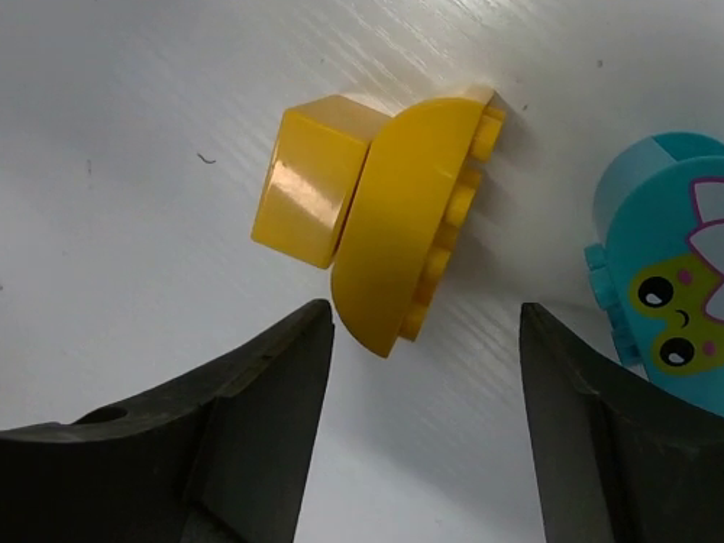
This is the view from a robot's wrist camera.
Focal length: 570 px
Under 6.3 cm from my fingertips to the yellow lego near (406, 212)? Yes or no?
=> yes
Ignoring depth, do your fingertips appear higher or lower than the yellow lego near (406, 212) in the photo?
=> lower
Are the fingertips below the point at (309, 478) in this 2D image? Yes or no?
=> no
